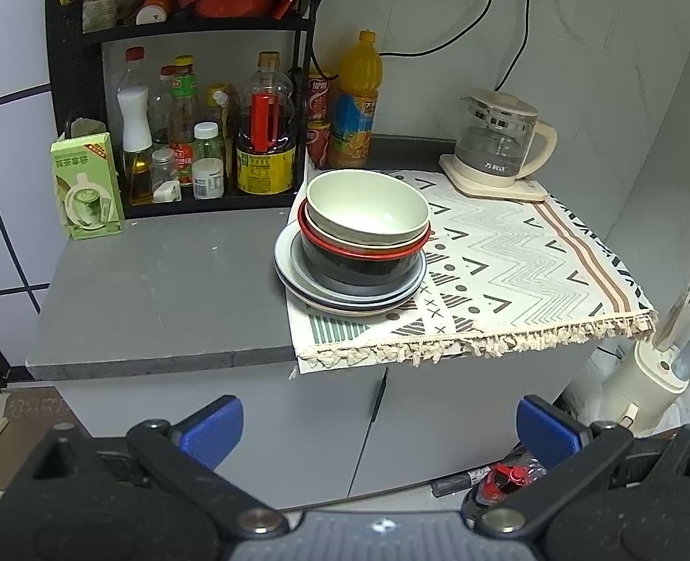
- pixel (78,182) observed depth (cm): 51.7
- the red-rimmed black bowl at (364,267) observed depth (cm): 46.8
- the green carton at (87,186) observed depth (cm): 52.6
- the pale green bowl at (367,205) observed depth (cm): 54.3
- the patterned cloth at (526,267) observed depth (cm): 64.1
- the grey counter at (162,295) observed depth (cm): 51.5
